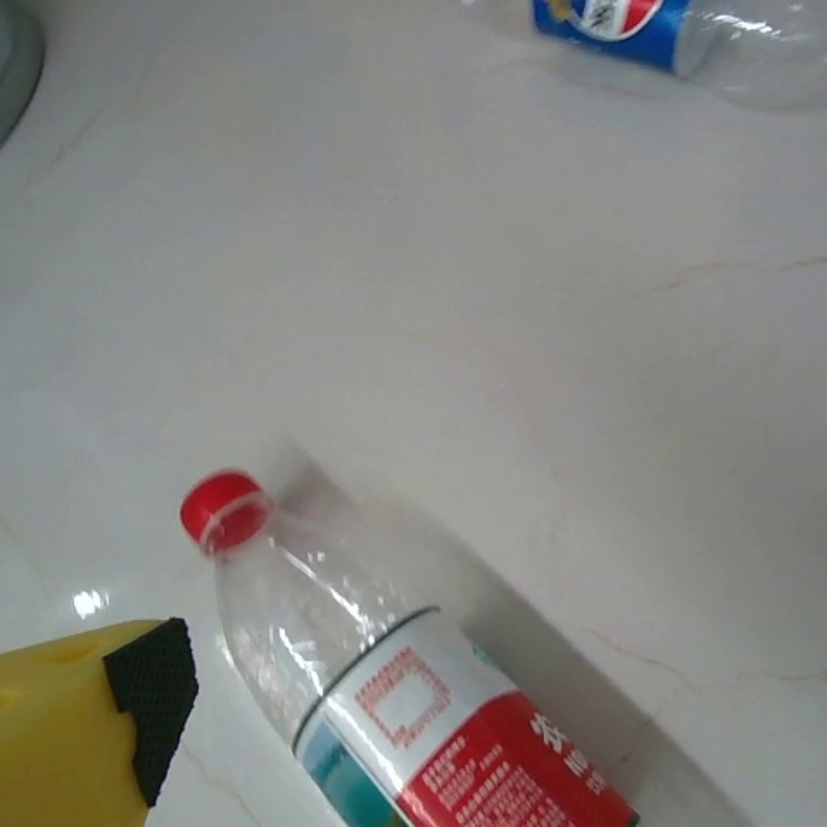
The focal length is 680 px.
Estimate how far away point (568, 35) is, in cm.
32.1
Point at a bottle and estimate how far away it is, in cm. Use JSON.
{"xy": [410, 731], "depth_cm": 19.8}
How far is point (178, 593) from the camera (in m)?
0.293
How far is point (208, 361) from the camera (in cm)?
33.3
